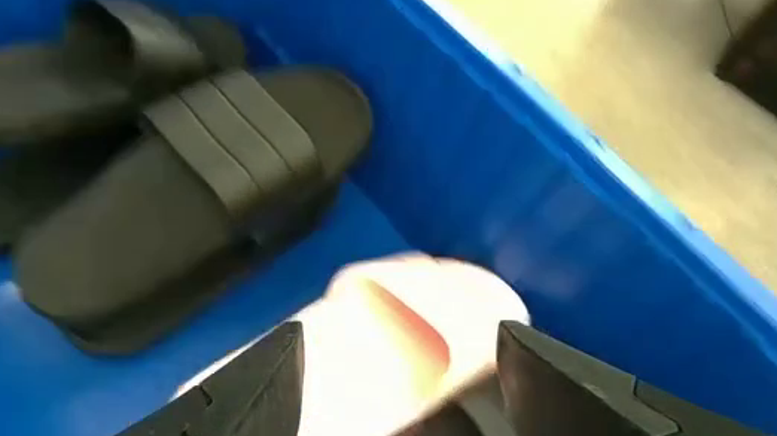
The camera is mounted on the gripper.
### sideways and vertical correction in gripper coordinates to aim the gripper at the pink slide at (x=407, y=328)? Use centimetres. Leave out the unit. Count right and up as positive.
[1.2, -8.8]

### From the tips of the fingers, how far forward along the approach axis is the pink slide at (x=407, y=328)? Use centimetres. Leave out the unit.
17.0

